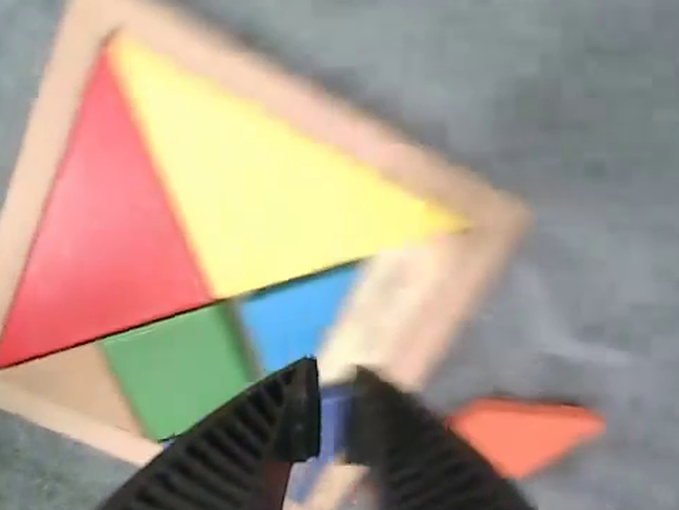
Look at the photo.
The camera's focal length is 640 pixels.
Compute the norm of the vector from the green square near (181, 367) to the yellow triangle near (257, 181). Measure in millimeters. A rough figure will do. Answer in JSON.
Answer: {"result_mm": 59}
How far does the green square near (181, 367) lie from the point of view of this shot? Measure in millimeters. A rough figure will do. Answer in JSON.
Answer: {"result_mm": 183}
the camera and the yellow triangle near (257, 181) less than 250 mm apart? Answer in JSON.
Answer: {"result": true}
